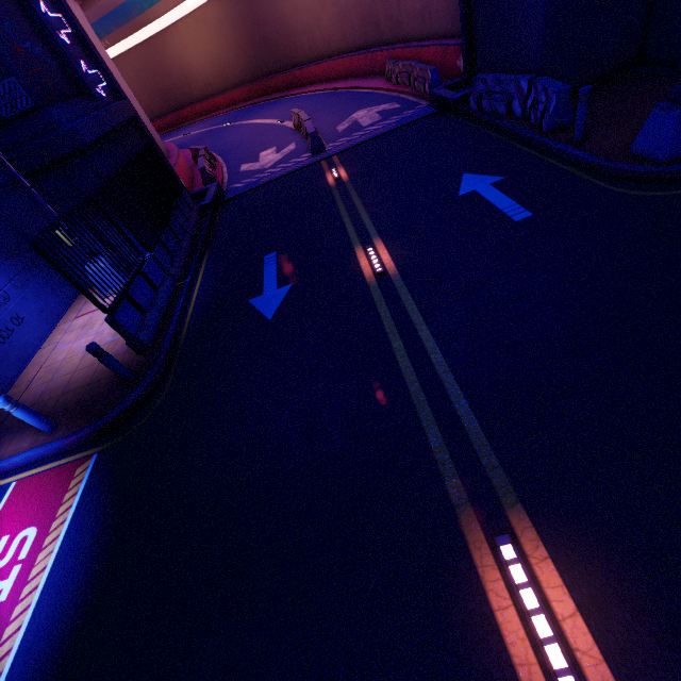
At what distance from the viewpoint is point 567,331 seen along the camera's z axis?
4754 mm

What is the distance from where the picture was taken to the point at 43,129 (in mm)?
8766

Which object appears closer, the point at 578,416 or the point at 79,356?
the point at 578,416

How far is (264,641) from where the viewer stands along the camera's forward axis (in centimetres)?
345

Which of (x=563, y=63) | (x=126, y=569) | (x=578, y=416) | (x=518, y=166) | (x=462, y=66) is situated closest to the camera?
(x=578, y=416)

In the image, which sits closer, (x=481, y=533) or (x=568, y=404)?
(x=481, y=533)

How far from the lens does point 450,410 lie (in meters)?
4.51

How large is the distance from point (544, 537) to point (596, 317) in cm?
311

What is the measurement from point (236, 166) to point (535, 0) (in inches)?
542

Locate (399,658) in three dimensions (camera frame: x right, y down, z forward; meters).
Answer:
(0.53, 2.84, 3.04)

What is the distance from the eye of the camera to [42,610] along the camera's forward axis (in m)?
4.45

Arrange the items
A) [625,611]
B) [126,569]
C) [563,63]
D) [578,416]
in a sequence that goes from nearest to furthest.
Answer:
[625,611]
[578,416]
[126,569]
[563,63]

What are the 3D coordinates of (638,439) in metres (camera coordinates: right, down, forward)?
(3.15, 1.05, 3.59)

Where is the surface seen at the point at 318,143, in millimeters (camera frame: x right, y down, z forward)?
(-906, -8202, 14148)

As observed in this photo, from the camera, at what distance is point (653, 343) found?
13.9 ft

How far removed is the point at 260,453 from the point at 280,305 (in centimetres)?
349

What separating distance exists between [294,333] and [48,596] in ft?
16.8

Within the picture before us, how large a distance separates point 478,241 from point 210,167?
15.2 m

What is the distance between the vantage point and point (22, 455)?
21.3 ft

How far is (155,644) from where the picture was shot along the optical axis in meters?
3.75

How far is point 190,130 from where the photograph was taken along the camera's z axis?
1366 inches

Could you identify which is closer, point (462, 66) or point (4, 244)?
point (4, 244)

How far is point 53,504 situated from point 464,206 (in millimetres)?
9824
